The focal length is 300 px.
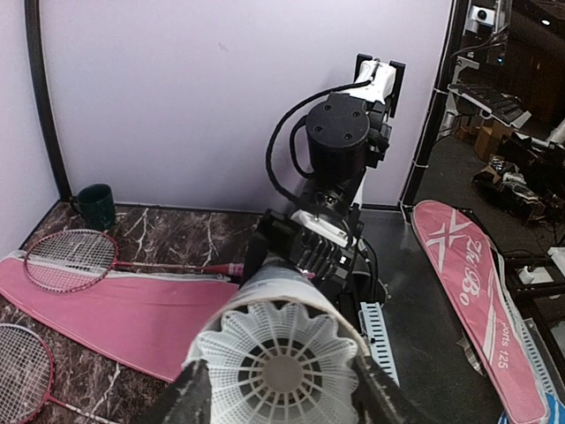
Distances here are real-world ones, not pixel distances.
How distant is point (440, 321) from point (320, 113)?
491mm

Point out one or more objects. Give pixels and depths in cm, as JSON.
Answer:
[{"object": "shuttlecock", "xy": [278, 366], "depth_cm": 9.7}]

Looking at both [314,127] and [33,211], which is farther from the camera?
[33,211]

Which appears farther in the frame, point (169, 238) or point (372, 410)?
point (169, 238)

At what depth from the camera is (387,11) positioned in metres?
0.522

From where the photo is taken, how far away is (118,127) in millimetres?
694

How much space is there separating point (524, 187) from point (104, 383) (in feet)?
11.770

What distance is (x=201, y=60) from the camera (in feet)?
1.972

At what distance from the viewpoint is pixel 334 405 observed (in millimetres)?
90

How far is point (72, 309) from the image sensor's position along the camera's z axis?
459mm

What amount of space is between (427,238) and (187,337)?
1.963ft

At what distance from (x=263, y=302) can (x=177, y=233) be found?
2.030 feet

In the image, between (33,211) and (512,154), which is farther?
(512,154)

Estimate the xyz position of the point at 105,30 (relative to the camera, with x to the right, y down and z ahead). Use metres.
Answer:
(-0.398, -0.428, 0.544)

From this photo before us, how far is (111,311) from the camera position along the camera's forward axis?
18.80 inches

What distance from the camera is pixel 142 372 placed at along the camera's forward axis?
0.397 m

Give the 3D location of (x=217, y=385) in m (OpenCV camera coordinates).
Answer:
(-0.020, 0.059, 0.091)

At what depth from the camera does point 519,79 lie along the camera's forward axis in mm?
2860
